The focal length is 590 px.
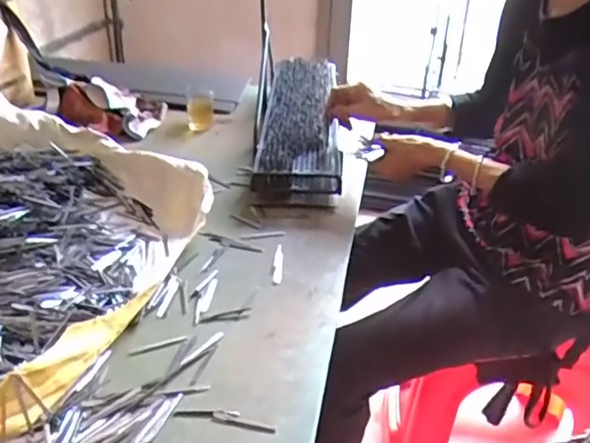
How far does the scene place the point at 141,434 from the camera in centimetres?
58.8

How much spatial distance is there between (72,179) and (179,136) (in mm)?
338

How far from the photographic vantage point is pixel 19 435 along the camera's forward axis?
22.59 inches

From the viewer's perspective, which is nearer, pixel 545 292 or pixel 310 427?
pixel 310 427

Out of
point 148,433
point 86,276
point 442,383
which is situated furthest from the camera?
point 442,383

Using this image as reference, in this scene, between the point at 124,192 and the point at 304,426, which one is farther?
the point at 124,192

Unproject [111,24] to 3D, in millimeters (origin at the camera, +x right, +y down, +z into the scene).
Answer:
(-647, -696, 2075)

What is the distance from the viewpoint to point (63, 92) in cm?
131.2

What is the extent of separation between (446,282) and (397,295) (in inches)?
7.47

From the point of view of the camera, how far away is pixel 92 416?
2.000 ft

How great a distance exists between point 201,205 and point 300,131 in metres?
0.278

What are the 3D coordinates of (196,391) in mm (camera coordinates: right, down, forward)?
(-107, 186, 643)

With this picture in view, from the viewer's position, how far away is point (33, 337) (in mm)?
665

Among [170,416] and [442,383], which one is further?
[442,383]

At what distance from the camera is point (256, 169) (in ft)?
3.251

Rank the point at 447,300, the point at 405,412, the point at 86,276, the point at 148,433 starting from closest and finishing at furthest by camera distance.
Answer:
the point at 148,433 < the point at 86,276 < the point at 447,300 < the point at 405,412

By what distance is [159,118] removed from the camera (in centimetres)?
137.2

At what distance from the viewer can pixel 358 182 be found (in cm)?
104.7

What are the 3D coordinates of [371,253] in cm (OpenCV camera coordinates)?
(14.6, 6.2, 111.9)

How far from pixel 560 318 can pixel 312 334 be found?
394 millimetres

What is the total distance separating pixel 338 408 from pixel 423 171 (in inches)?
16.04

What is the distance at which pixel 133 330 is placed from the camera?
723mm

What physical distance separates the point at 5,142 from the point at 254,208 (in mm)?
530
